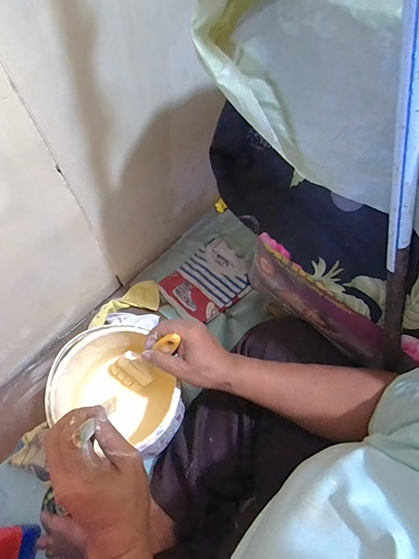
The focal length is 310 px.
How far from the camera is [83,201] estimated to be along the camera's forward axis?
525 millimetres

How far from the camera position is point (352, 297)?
0.39 meters

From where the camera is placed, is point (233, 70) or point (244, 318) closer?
point (233, 70)

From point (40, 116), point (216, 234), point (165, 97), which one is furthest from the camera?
point (216, 234)

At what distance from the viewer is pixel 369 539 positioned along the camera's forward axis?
212 mm

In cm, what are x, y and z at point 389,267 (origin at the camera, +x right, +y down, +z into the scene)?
(18.7, -1.2, 32.4)

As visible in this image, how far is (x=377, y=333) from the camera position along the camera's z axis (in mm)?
408

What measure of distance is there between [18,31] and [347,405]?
22.03 inches

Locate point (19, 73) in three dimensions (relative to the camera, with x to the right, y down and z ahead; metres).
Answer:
(-0.217, -0.236, 0.356)

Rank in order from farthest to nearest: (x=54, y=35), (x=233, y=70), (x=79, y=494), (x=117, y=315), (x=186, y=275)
(x=186, y=275)
(x=117, y=315)
(x=54, y=35)
(x=233, y=70)
(x=79, y=494)

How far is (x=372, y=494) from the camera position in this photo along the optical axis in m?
0.24

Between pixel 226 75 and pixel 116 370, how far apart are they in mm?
449

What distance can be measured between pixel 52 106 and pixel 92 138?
7.7 cm

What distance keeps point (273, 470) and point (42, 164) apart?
1.773ft

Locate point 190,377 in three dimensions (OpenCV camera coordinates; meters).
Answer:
(-0.024, 0.123, 0.394)

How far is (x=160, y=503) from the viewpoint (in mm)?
468

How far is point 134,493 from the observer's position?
0.27 meters

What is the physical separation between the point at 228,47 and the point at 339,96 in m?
0.12

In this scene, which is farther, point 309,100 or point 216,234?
point 216,234

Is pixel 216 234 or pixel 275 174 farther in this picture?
pixel 216 234

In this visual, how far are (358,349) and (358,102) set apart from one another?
336mm

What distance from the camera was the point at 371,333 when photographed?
417 mm

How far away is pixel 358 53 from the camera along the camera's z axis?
250 mm
